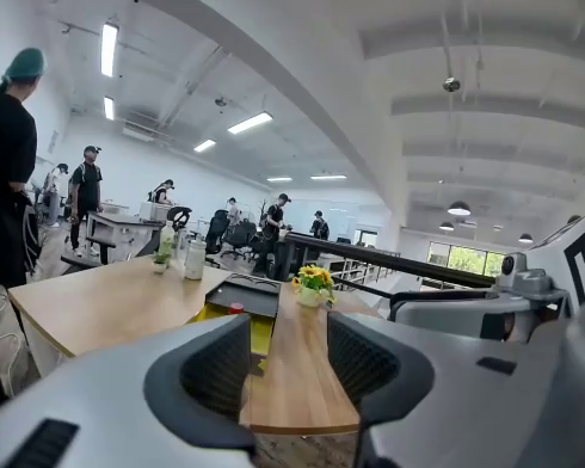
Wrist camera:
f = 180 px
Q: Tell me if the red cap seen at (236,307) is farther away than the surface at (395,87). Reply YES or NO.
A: NO
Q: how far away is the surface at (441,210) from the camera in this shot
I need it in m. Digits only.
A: 5.461
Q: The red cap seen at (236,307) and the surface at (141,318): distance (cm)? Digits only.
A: 26.4
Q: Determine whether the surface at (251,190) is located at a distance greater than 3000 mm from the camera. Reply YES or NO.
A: YES
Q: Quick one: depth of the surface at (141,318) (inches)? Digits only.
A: 13.9
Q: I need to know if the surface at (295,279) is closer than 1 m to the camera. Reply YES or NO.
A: YES
